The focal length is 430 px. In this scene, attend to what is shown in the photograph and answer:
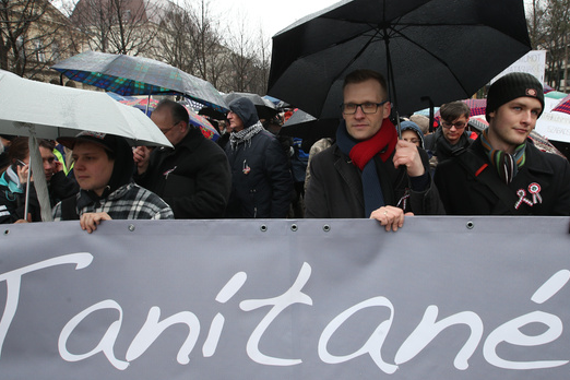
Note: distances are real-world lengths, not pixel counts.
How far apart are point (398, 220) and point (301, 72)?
1328mm

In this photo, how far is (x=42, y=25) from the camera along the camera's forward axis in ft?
34.0

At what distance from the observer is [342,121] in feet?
7.24

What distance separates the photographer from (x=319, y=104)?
286cm

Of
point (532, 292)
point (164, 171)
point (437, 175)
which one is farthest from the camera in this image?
point (164, 171)

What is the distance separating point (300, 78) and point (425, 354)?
175 cm

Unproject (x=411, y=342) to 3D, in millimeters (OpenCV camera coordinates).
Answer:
(492, 592, 1651)

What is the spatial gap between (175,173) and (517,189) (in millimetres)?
2288

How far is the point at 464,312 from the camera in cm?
163

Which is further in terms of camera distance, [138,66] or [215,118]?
[215,118]

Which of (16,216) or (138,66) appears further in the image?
(138,66)

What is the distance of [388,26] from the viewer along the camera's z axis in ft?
7.77

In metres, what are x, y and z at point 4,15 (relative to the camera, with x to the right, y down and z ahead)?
(-5.48, -3.44, 8.79)

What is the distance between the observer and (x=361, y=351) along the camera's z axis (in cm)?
168

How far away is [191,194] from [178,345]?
1507 mm

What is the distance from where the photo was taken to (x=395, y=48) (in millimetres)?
2644

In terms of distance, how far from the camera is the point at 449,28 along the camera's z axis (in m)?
2.46

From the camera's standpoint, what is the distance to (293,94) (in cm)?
275

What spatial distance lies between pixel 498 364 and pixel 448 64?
1790 mm

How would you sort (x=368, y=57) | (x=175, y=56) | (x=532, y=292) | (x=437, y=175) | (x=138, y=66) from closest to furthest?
(x=532, y=292), (x=437, y=175), (x=368, y=57), (x=138, y=66), (x=175, y=56)

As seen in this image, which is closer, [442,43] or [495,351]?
[495,351]

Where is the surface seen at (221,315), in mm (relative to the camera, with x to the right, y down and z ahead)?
(-254, 503, 1774)

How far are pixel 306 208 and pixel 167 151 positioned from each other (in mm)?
1644
